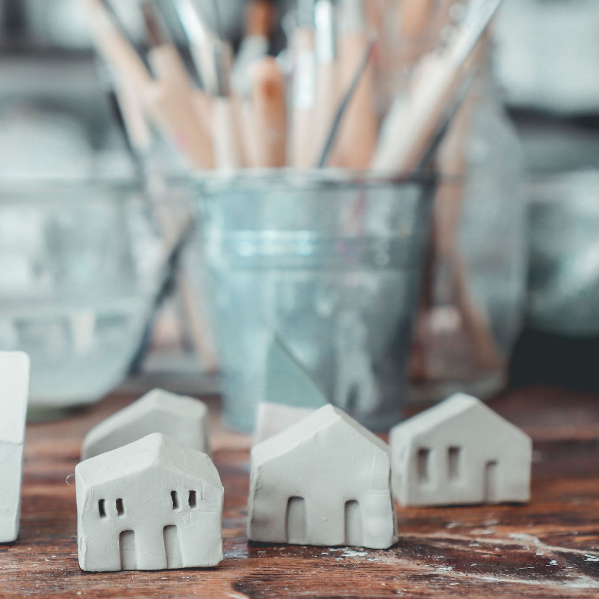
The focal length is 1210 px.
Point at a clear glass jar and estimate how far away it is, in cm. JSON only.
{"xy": [475, 255], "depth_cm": 57.8}
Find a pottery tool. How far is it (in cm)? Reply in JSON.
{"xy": [345, 105], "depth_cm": 45.9}
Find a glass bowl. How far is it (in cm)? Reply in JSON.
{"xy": [3, 281], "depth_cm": 53.2}
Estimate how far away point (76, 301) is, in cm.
53.3
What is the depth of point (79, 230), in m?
0.54
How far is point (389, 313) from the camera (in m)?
0.49
